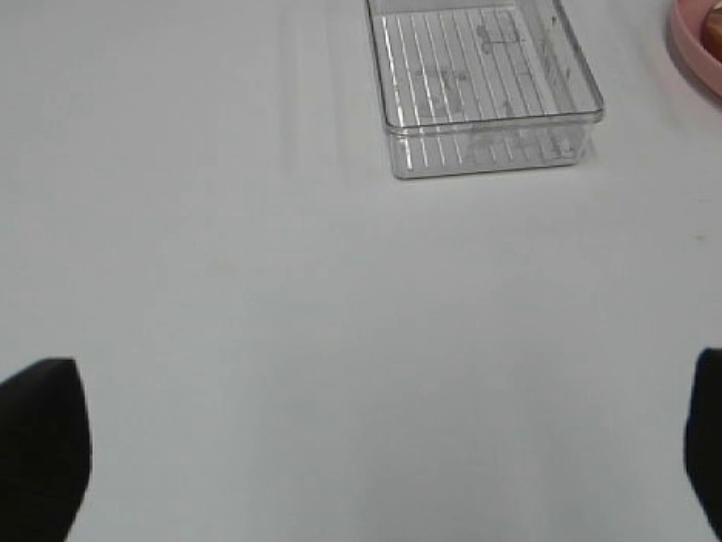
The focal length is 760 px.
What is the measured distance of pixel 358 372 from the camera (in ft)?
1.31

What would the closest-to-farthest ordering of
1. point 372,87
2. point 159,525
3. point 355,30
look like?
point 159,525 → point 372,87 → point 355,30

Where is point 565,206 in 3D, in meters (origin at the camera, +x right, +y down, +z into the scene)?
(0.125, -0.040, 0.461)

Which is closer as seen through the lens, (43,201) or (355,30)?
(43,201)

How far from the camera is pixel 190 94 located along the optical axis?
52.8cm

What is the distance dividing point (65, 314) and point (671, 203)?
35.8 cm

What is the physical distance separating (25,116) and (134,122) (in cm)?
7.5

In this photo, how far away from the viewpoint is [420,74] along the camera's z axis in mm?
535

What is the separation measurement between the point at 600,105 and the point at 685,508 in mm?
223

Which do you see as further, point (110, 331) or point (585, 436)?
point (110, 331)

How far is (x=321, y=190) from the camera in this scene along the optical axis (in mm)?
473

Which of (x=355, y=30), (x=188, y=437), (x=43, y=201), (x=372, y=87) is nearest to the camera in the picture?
(x=188, y=437)

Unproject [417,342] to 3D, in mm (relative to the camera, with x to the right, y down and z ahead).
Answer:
(30, 37, 407)

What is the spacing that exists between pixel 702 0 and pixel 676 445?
361 millimetres

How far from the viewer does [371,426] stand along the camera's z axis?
381 millimetres

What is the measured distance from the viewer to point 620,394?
38.6 cm

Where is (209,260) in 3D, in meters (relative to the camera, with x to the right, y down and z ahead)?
(-0.088, -0.007, 0.444)

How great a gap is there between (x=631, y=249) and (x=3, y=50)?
46.1 cm

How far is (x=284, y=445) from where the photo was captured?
377 mm

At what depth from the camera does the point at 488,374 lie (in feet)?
1.30

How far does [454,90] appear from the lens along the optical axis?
1.721 ft

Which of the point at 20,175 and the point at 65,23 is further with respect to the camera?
the point at 65,23

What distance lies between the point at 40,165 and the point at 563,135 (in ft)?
1.08
